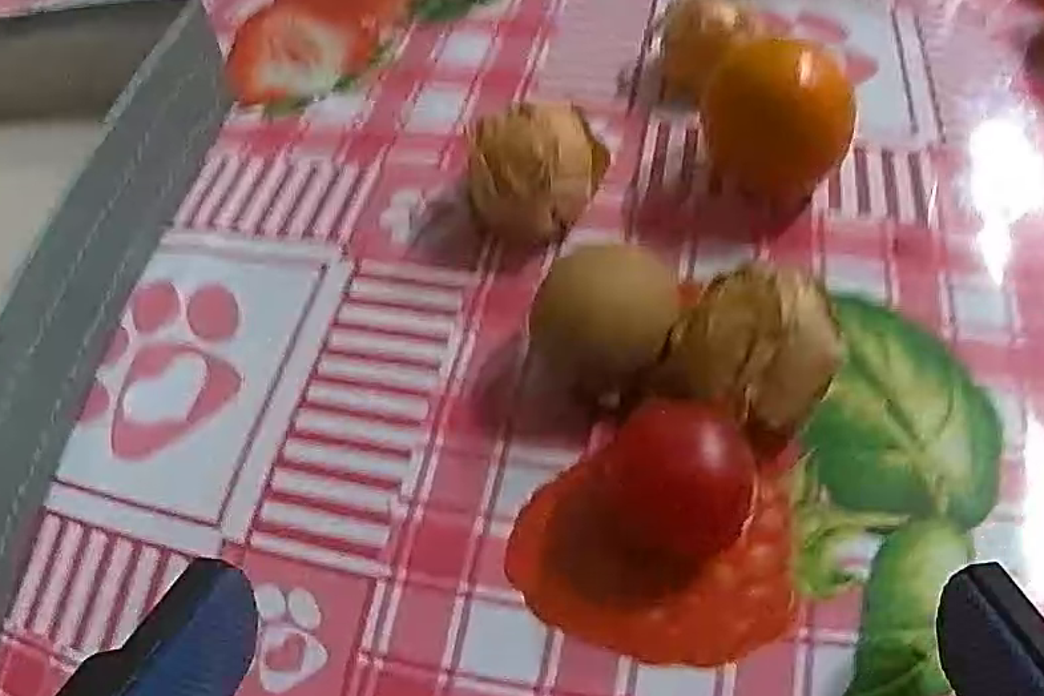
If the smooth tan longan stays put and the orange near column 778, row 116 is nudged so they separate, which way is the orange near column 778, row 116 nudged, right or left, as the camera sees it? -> right
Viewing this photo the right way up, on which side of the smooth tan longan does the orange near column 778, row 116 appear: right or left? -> right
